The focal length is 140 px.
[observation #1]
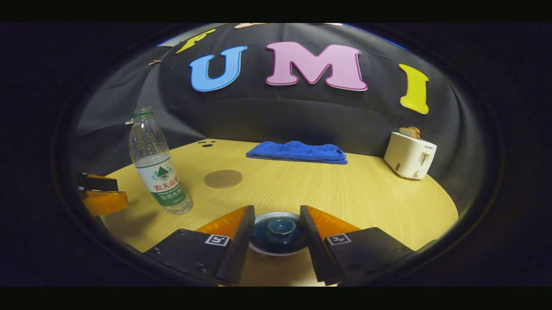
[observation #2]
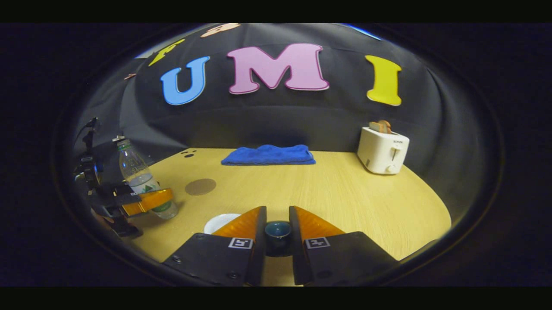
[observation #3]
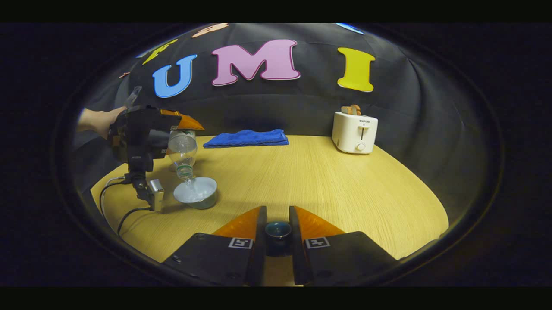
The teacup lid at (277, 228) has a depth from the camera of 4.1 inches.
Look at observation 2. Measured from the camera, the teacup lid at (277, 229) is 4.0 inches away.
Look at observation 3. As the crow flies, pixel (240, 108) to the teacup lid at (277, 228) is 23.3 inches.
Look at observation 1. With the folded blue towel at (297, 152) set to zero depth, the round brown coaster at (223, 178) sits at -6.5 inches.
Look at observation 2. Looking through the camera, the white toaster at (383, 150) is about 12.7 inches away.
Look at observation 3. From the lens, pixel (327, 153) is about 17.8 inches away.
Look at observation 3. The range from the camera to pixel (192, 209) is 8.3 inches.
